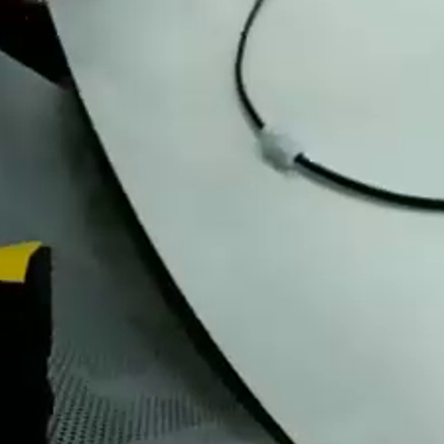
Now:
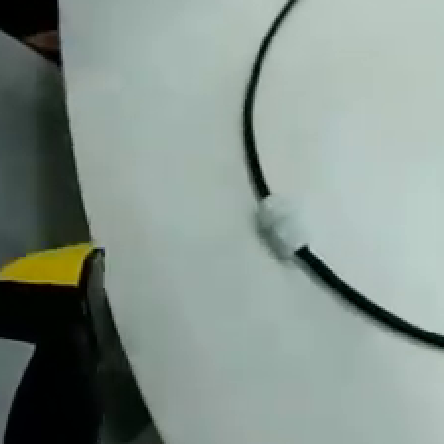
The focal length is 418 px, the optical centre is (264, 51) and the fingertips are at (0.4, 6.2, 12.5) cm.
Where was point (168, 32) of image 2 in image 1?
[161, 43]
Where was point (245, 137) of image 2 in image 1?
[240, 99]
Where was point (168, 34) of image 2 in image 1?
[161, 44]
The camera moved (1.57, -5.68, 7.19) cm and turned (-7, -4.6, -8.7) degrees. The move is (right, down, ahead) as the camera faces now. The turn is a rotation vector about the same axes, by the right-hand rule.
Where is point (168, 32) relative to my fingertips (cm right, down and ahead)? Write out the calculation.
In image 1: (161, 43)
Lens distortion: small
Corrected for the turn = (161, 43) rotated by (7, 4.6, 8.7) degrees = (201, -21)
Shift in y = -21 - 32 = -53 px
Pixels from centre = -21 - 51 = -72 px
Depth = (focal length * move down - pixels from centre * move ahead) / shift = (418 * (-5.68) - (-72) * 7.19) / (-53) = (-2374.24 - (-517.68)) / (-53) = -1856.56 / (-53) = 35.0 cm
Right of the camera: about -8.2 cm
Down from the camera: about -1.6 cm
From the fingertips = (right, down, depth) - fingertips = (-8.2, -1.6, 35.0) - (0.4, 6.2, 12.5) = (-8.6, -7.8, 22.5) cm
Is that point where the fingertips would close? no
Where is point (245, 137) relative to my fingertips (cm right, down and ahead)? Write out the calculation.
In image 1: (240, 99)
Lens distortion: small
Corrected for the turn = (240, 99) rotated by (7, 4.6, 8.7) degrees = (270, 46)
Shift in y = 46 - 137 = -91 px
Pixels from centre = 46 - 51 = -5 px
Depth = (focal length * move down - pixels from centre * move ahead) / shift = (418 * (-5.68) - (-5) * 7.19) / (-91) = (-2374.24 - (-35.95)) / (-91) = -2338.29 / (-91) = 25.7 cm
Right of the camera = (x - centre x) * depth / focal length = (245 - 264) * 25.7 / 418 = -1.2 cm
Down from the camera = (y - centre y) * depth / focal length = (137 - 51) * 25.7 / 418 = 5.3 cm
From the fingertips = (right, down, depth) - fingertips = (-1.2, 5.3, 25.7) - (0.4, 6.2, 12.5) = (-1.6, -0.9, 13.2) cm
Is that point where the fingertips would close? no
